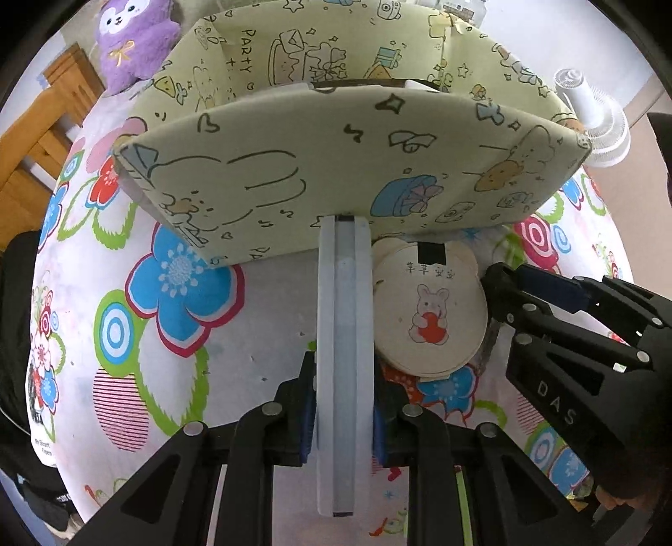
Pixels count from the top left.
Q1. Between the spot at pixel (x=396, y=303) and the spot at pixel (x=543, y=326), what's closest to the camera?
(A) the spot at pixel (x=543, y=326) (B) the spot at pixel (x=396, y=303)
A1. A

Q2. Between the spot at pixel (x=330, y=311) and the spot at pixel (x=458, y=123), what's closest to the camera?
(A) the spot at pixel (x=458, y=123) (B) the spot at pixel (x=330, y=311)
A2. A

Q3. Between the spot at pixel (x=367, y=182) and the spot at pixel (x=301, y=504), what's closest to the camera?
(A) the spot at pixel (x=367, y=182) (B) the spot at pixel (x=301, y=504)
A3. A

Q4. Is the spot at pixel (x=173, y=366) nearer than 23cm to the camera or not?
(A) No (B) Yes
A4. B

